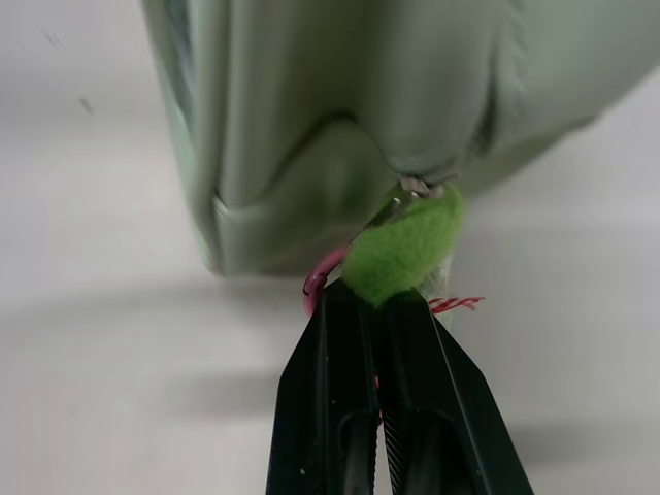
Operator: Figure out the length of the green plush keychain at pixel <403, 248>. [cm]
Robot: 2.5
Operator: What is the depth value of the green plush keychain at pixel <403, 248> in cm?
Robot: 7.4
